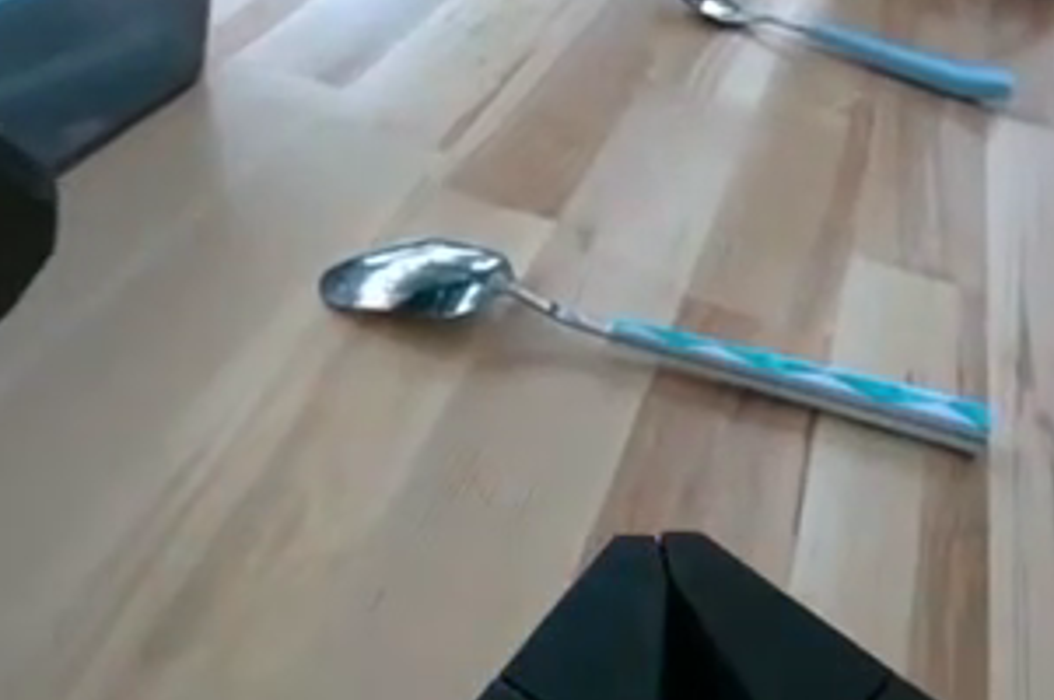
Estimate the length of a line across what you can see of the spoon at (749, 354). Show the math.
Real size: about 17.3 cm
Edge pixels: (342, 262), (987, 409)
Size in pixels = sqrt((987 - 342)^2 + (409 - 262)^2) = 662 px
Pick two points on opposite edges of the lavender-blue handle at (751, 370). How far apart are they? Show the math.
Real size: about 9.8 cm
Edge pixels: (611, 336), (988, 430)
Size in pixels = sqrt((988 - 611)^2 + (430 - 336)^2) = 389 px
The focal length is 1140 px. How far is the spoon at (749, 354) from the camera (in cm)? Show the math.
Depth = focal length * real size / size in pixels = 1140 * 17.3 / 662 = 29.8 cm
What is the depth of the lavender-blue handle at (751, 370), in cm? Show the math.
Depth = focal length * real size / size in pixels = 1140 * 9.8 / 389 = 28.7 cm
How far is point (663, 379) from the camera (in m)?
0.292
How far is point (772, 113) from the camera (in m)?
0.428
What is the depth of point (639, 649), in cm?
7.8
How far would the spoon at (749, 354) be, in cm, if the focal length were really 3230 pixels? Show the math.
Depth = focal length * real size / size in pixels = 3230 * 17.3 / 662 = 84.4 cm
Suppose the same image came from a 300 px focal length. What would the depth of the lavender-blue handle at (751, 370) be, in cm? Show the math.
Depth = focal length * real size / size in pixels = 300 * 9.8 / 389 = 7.6 cm
